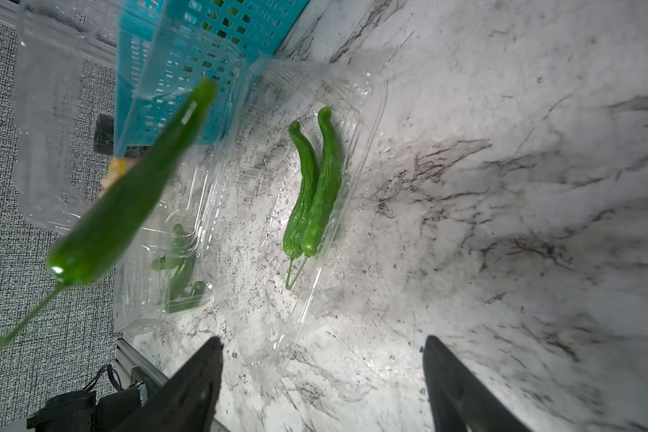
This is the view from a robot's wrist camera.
Looking down the gripper's axis, the fingertips are behind the container near (288, 89) by 21.2 cm.
Relative to my fingers, the teal basket near (190, 34) is on my left.
The lateral move that lines the hand up with the container near (288, 89) is 3.6 cm left.
In the pointing direction, the distance still to close between the jaws and the teal basket near (190, 34) is 18.4 cm.
